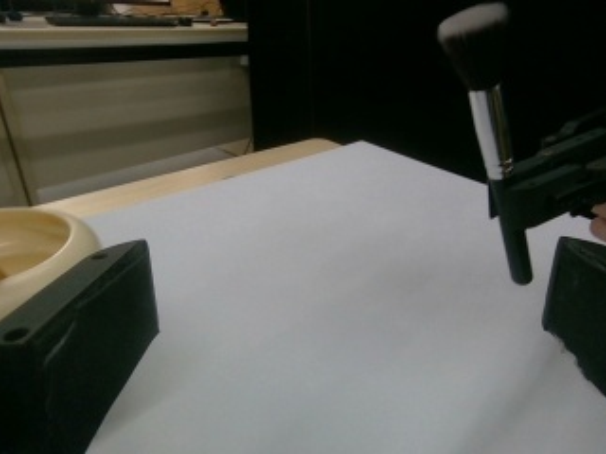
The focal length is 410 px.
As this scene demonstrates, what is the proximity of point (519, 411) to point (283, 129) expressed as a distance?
4.659 feet

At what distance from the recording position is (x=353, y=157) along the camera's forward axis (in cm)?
64.3

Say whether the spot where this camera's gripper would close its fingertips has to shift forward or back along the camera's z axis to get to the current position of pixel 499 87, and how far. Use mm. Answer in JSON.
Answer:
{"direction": "forward", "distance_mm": 62}

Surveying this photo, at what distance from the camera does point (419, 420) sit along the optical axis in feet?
0.81

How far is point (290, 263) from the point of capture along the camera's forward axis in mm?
380

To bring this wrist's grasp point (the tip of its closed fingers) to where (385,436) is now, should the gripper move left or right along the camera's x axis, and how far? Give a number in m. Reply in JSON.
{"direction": "right", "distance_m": 0.036}

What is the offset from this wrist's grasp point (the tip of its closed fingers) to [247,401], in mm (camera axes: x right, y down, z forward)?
(-45, 99, 137)

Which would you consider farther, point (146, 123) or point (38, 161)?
point (146, 123)

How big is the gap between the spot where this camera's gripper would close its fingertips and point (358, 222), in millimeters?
350

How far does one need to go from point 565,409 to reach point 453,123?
38.14 inches

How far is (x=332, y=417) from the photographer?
0.24m

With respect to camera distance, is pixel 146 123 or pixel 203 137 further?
pixel 203 137

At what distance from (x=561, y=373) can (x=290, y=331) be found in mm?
194

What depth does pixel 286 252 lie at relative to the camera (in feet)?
1.30

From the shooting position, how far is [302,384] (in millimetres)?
264

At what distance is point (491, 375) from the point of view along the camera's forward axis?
0.918 ft

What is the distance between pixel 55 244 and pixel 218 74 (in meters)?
1.67

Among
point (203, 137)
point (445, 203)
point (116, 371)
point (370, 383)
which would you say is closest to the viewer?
point (116, 371)

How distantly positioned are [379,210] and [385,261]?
10.9cm

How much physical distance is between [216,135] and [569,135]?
177.2 cm

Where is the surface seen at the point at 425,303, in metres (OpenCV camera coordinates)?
(0.102, 0.064, 0.342)

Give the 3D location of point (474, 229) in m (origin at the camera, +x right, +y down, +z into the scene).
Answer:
(0.194, 0.003, 0.461)

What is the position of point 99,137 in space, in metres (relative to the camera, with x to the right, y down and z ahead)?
(-0.740, -0.327, 1.499)

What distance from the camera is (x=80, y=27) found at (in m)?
1.37

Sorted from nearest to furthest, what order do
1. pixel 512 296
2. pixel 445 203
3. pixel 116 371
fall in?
pixel 116 371 < pixel 512 296 < pixel 445 203

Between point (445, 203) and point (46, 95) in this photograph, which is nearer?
point (445, 203)

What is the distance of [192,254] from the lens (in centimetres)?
38.4
